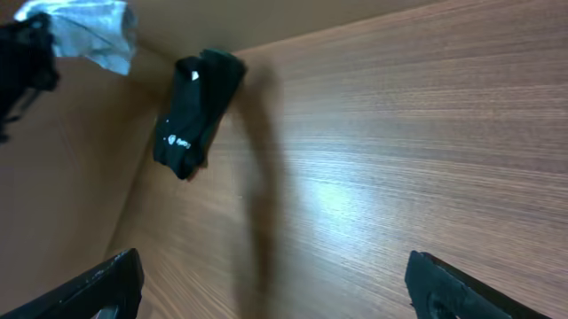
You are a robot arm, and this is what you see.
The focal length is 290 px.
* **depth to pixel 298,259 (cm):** 41.0
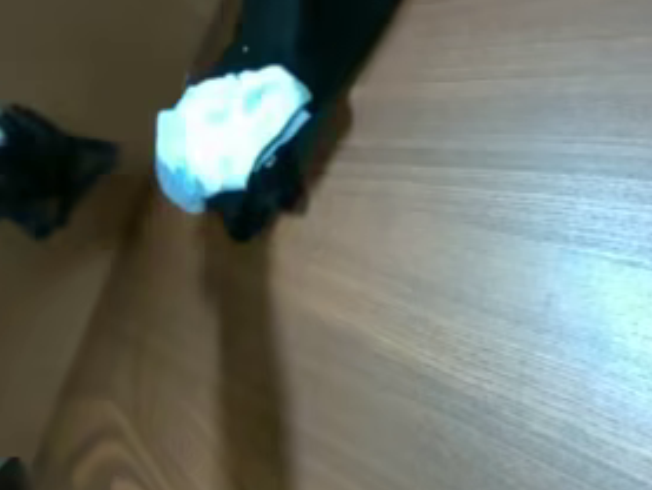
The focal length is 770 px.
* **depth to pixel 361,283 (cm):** 56.9
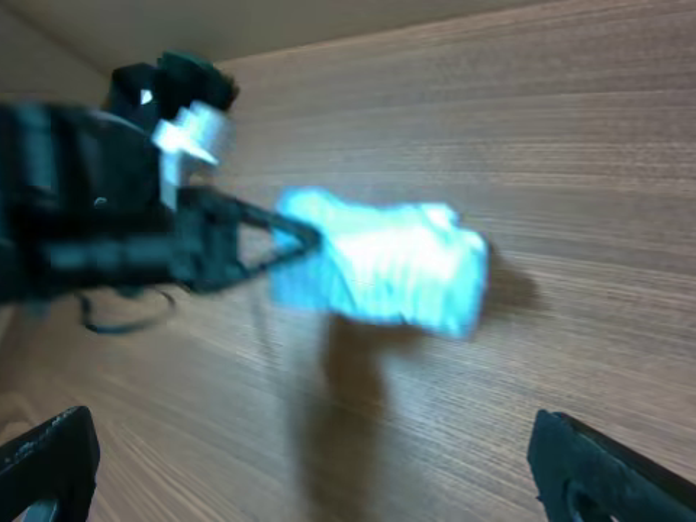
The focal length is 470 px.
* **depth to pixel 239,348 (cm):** 47.0
